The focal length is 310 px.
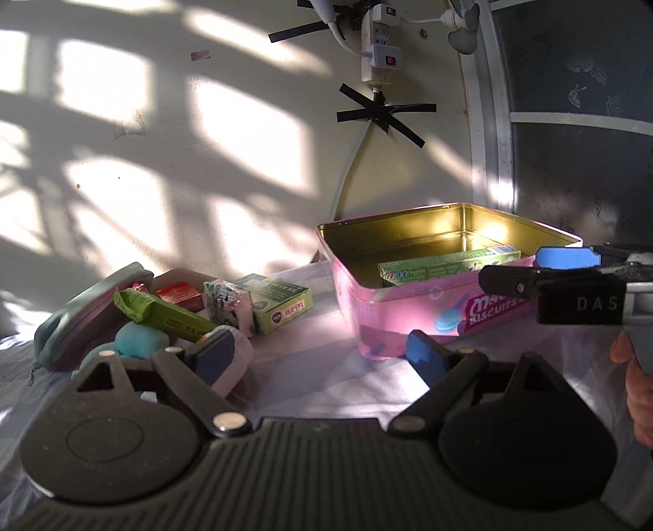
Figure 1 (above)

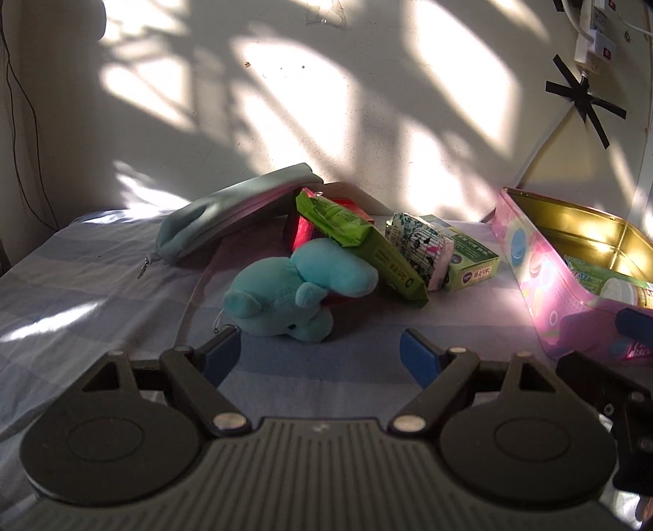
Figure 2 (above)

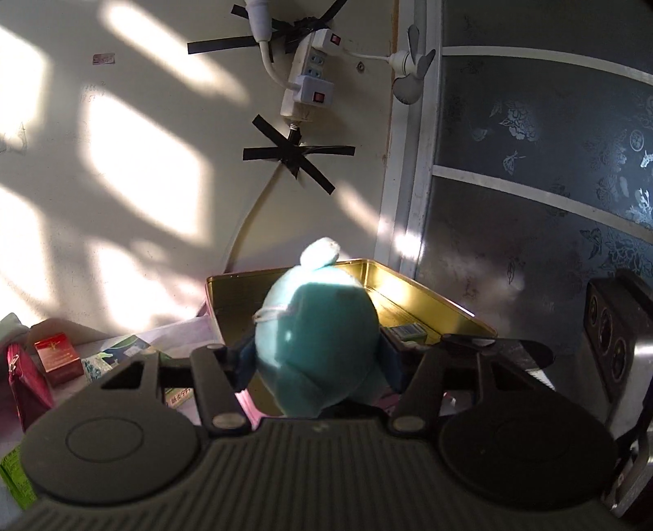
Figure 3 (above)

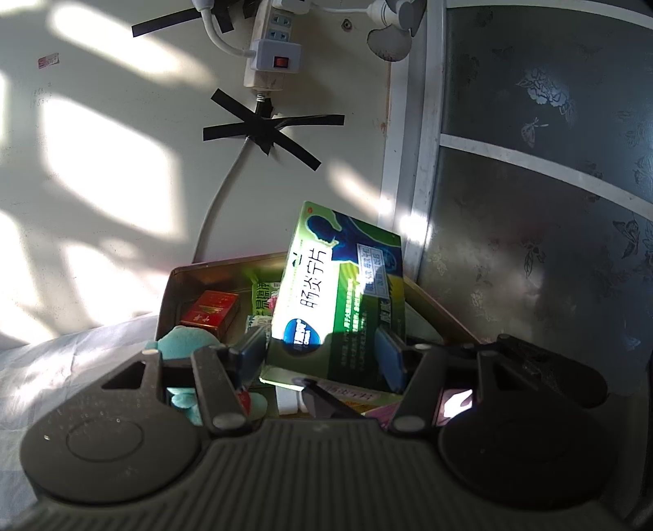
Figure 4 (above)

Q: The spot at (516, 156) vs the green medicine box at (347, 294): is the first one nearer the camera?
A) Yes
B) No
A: B) No
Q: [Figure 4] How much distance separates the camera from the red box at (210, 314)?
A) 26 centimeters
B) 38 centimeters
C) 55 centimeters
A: B) 38 centimeters
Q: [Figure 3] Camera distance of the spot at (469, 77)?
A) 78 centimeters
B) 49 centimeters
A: B) 49 centimeters
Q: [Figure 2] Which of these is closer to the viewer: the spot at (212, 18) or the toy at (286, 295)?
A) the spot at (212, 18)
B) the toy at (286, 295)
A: B) the toy at (286, 295)
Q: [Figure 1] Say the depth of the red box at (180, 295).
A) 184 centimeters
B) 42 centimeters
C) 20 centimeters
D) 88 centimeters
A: B) 42 centimeters
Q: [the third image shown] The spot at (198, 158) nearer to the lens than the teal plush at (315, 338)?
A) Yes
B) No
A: B) No
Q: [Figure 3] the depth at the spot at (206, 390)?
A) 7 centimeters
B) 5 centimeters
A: A) 7 centimeters
